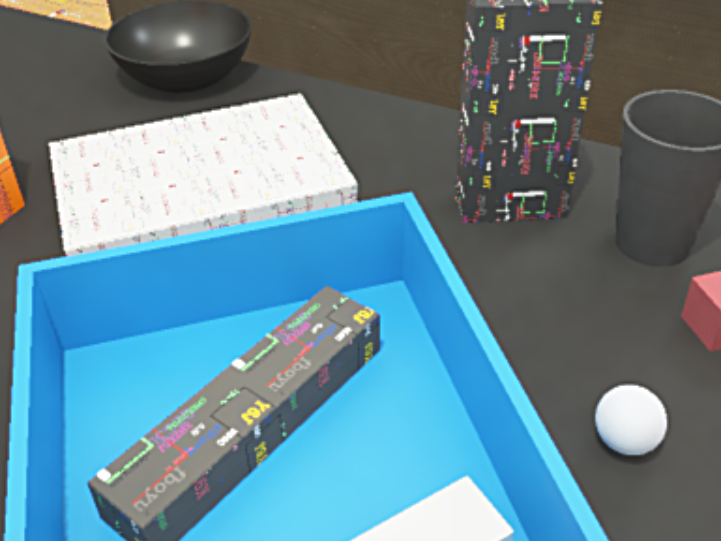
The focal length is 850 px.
the box @ (523, 98) z distance from camera: 60.7 cm
nearest to cam (the book @ (197, 175)|the cup @ (669, 175)): the cup
point-to-point distance the book @ (197, 175)–the cup @ (669, 175): 36.8 cm
distance point (358, 261) to the box @ (523, 98): 16.7 cm
point (19, 495) camera distance: 41.1 cm
closest to lens, point (358, 261) or point (248, 401): point (248, 401)
point (6, 135) observed depth: 79.7 cm
